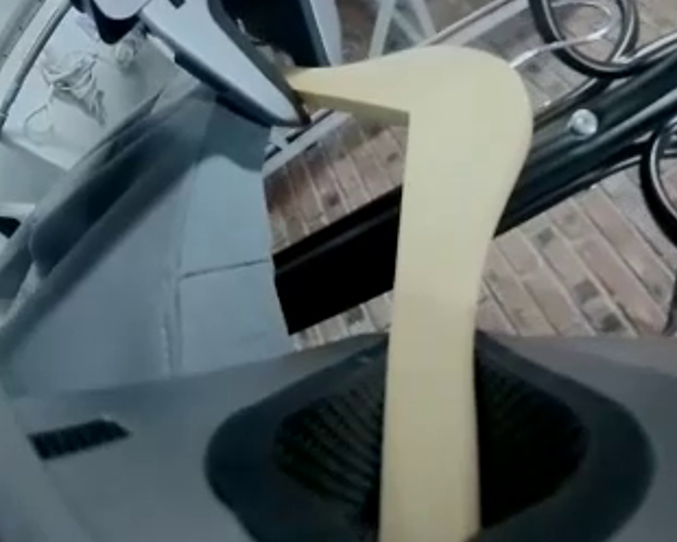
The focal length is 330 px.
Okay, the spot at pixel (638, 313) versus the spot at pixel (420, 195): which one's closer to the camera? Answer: The spot at pixel (420, 195), by the look of it.
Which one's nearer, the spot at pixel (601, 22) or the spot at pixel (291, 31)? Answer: The spot at pixel (291, 31) sits closer.
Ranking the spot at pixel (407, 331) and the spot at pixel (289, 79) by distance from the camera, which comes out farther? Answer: I think the spot at pixel (289, 79).
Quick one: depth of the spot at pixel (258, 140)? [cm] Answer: The camera is 18 cm from the spot at pixel (258, 140).
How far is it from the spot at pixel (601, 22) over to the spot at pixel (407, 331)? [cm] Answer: Somewhere around 93 cm.
